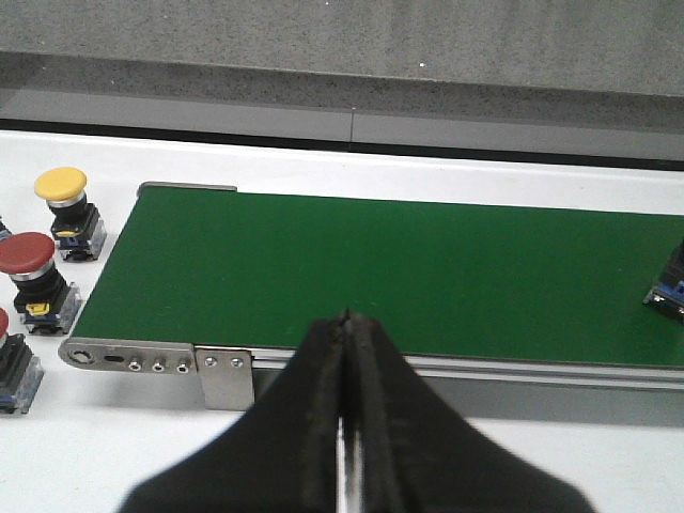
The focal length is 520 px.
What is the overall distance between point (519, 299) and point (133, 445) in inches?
10.71

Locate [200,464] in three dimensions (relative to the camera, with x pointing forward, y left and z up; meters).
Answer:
(0.064, 0.017, -0.028)

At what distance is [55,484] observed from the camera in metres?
0.319

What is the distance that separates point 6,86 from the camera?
1.816 ft

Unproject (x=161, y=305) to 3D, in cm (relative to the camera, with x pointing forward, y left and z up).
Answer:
(33.9, 11.7, -4.7)

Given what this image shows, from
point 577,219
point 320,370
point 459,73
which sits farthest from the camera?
point 459,73

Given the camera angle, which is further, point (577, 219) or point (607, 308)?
point (577, 219)

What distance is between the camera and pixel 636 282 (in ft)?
1.236

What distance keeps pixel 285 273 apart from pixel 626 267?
24.9 cm

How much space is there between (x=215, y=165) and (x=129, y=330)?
0.275 meters

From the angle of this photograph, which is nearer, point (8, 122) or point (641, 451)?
point (641, 451)

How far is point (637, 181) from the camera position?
58.5 centimetres

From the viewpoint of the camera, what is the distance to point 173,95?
0.554m

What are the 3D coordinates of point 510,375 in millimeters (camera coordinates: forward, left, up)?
(331, -105, -90)

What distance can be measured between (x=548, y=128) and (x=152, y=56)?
16.56 inches

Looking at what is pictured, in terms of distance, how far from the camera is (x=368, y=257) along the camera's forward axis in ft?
1.251

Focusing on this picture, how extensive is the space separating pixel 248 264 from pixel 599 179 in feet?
1.374

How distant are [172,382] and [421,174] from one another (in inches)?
13.08

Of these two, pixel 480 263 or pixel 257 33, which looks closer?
pixel 480 263

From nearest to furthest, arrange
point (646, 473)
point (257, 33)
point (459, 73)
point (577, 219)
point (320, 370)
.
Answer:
point (320, 370), point (646, 473), point (577, 219), point (459, 73), point (257, 33)

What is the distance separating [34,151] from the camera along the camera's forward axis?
0.562 meters

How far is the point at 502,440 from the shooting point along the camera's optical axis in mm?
356

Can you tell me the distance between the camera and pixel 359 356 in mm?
97
